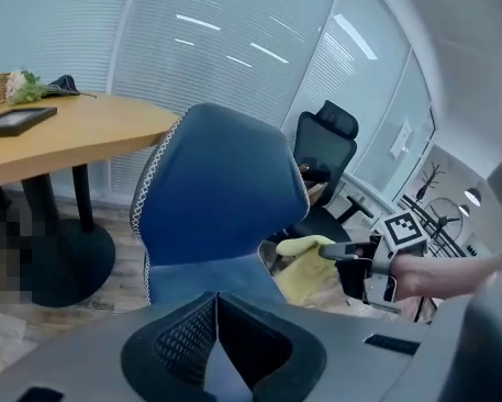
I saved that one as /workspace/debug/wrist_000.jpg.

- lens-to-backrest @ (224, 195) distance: 35.0 centimetres
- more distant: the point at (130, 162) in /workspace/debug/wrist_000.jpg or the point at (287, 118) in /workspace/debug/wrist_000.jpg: the point at (287, 118) in /workspace/debug/wrist_000.jpg
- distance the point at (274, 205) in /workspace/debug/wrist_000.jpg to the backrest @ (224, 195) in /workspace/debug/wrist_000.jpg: 16.1 centimetres
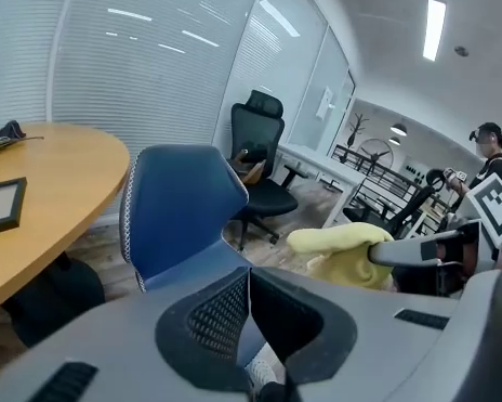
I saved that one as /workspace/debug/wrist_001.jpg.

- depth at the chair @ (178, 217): 43.0 centimetres
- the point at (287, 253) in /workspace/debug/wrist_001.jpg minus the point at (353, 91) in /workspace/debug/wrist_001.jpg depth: -142.0 centimetres
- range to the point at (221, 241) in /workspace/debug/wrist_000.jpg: 41.8 centimetres
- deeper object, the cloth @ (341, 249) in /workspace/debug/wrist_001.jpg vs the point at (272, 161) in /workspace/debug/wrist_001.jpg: the point at (272, 161) in /workspace/debug/wrist_001.jpg
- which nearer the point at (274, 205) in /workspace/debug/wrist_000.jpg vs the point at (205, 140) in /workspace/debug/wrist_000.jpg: the point at (205, 140) in /workspace/debug/wrist_000.jpg
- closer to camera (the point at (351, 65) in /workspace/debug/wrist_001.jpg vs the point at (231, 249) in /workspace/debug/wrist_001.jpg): the point at (231, 249) in /workspace/debug/wrist_001.jpg
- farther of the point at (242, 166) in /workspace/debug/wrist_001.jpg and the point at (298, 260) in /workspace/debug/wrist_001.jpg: the point at (298, 260) in /workspace/debug/wrist_001.jpg
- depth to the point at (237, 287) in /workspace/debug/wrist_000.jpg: 42.3 centimetres
